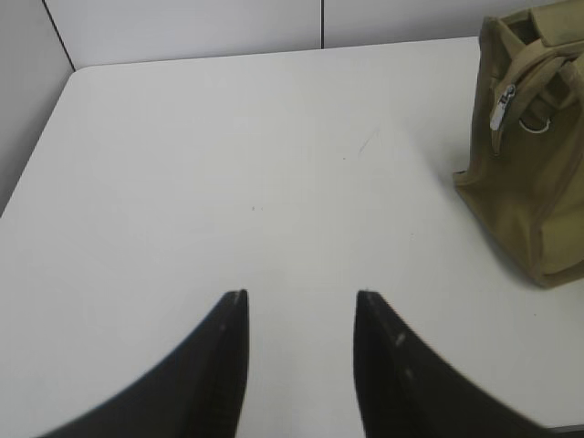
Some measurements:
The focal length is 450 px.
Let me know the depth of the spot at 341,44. ~72.0cm
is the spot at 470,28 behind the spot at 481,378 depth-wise yes
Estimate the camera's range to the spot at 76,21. ~65.0cm
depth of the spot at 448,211 ~45.8cm
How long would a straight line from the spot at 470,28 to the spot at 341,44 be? ~21.2cm
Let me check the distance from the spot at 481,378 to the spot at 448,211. ~16.9cm
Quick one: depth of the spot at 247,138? ~55.8cm
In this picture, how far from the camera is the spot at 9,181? ~56.1cm
